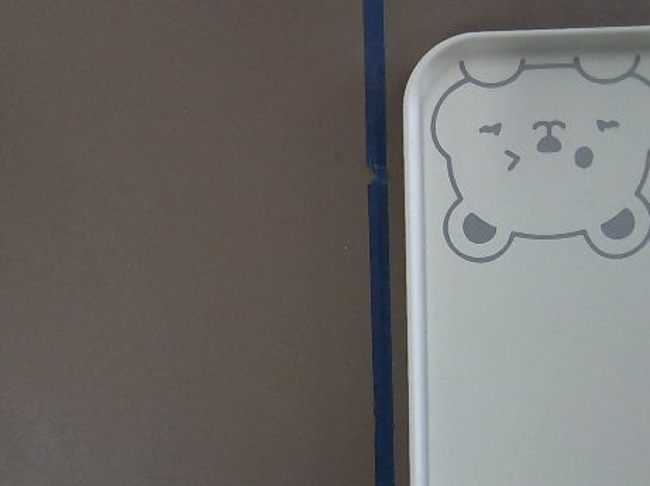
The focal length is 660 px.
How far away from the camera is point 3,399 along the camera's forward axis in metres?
0.341

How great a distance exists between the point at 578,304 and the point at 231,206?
18.0 cm

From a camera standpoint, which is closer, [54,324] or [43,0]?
[43,0]

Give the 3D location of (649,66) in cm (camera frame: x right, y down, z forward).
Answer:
(15.6, -8.5, 32.1)

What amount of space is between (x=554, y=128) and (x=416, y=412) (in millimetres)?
156

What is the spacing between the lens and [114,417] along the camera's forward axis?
34.3 centimetres

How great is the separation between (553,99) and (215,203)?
174mm

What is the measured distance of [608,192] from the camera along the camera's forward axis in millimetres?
328

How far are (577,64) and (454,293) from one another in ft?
0.414

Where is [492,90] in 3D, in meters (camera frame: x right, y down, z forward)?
(0.082, -0.074, 0.322)

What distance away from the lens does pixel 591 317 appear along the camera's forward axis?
0.335m

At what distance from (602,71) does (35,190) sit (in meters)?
0.288

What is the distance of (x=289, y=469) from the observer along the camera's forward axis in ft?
1.139

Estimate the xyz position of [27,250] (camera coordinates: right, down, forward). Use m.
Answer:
(-0.154, 0.004, 0.332)

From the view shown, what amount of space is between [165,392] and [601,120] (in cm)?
25.8

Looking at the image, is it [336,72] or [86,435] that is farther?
[86,435]

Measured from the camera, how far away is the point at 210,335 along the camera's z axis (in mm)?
339

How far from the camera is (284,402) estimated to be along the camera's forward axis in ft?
1.125

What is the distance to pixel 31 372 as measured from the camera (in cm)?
34.0

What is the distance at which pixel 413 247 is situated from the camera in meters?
0.328
